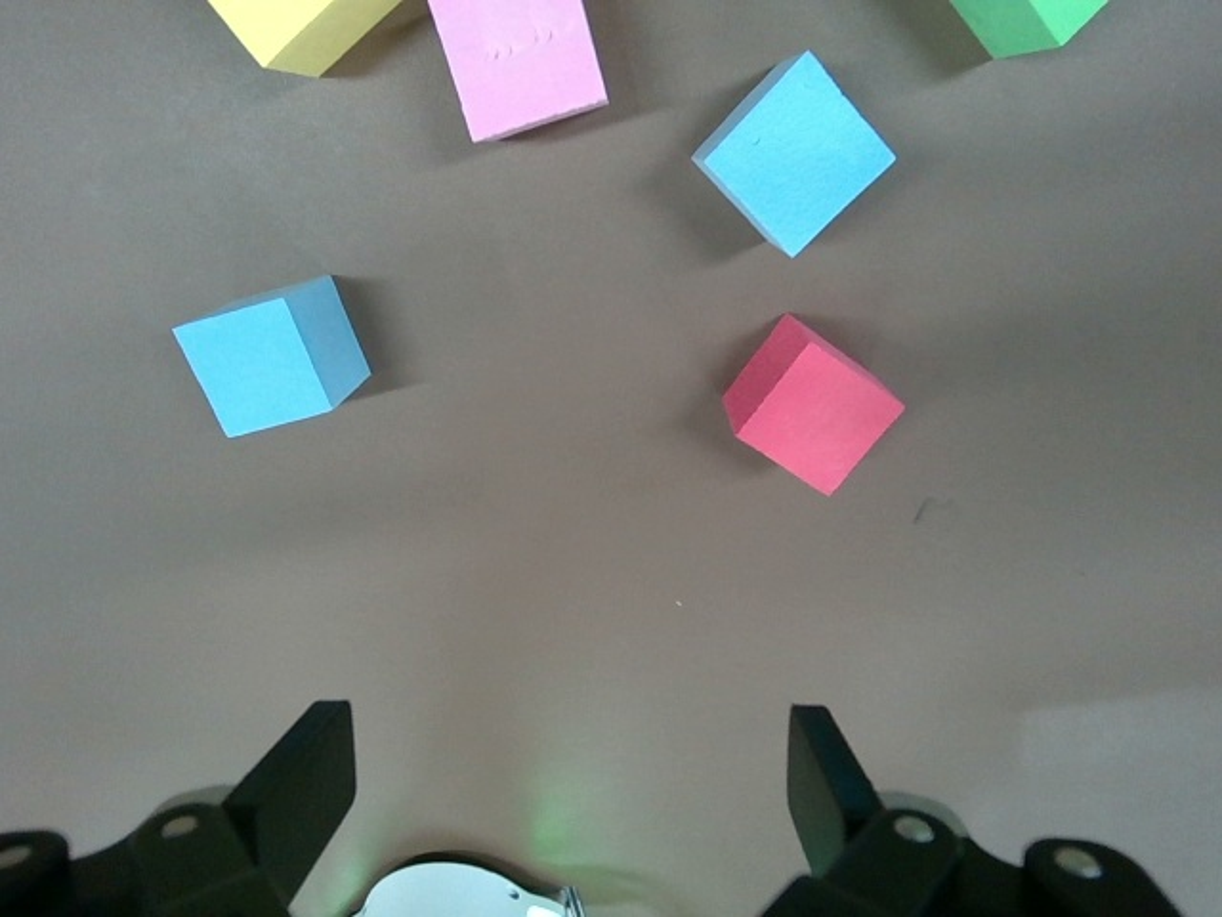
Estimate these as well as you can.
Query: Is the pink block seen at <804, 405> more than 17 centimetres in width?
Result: no
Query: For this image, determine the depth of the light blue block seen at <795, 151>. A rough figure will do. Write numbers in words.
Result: thirty-one centimetres
